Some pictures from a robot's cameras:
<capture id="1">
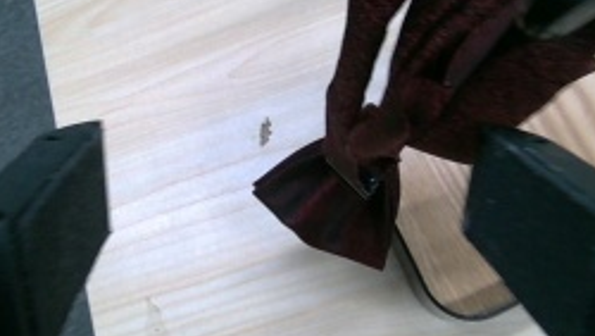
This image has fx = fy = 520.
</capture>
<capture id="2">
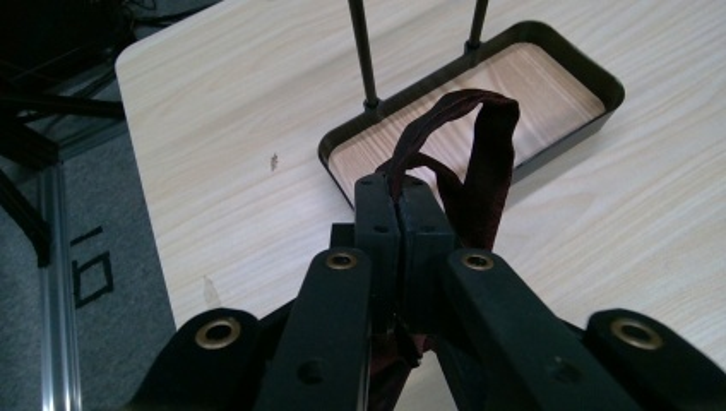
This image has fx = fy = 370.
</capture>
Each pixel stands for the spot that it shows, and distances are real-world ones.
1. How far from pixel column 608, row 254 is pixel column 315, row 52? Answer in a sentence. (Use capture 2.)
Between pixel column 315, row 52 and pixel column 608, row 254, the distance is 28.8 cm.
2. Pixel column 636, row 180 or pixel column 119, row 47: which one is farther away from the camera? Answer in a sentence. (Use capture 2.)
Of pixel column 636, row 180 and pixel column 119, row 47, the more distant from the viewpoint is pixel column 119, row 47.
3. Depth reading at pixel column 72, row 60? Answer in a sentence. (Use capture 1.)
The distance from the camera to pixel column 72, row 60 is 29.9 cm.
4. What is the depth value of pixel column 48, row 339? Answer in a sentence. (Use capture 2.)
The distance between the camera and pixel column 48, row 339 comes out to 95.5 cm.
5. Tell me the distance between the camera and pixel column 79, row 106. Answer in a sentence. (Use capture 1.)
The camera sees pixel column 79, row 106 at a depth of 28.8 cm.
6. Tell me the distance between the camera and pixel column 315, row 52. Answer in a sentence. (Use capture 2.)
In camera coordinates, pixel column 315, row 52 has a depth of 34.6 cm.
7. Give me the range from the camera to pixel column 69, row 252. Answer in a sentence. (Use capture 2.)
The photo places pixel column 69, row 252 at a depth of 104.7 cm.
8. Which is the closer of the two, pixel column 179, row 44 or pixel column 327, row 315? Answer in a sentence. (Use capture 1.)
Of pixel column 327, row 315 and pixel column 179, row 44, the one nearer the lens is pixel column 327, row 315.
